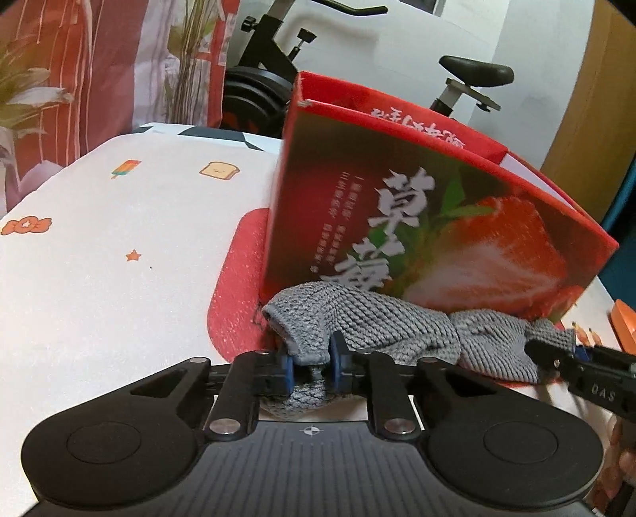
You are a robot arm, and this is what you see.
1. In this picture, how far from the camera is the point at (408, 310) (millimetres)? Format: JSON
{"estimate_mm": 171}
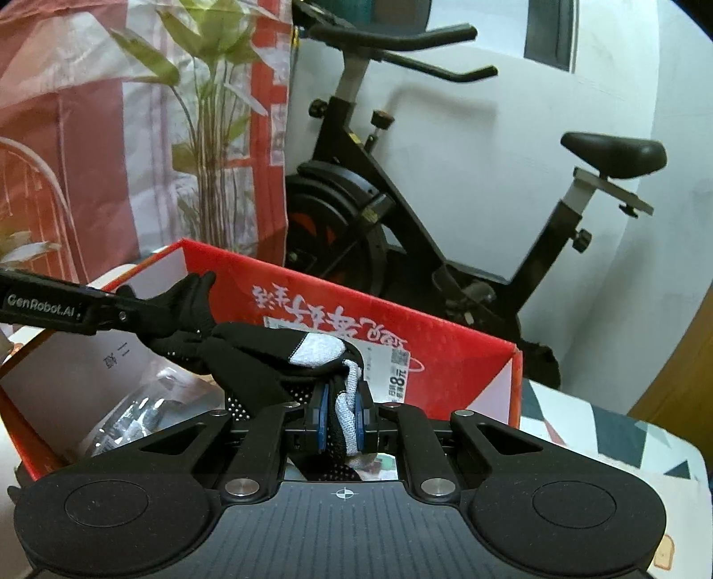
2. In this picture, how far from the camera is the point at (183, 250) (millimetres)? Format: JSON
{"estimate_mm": 291}
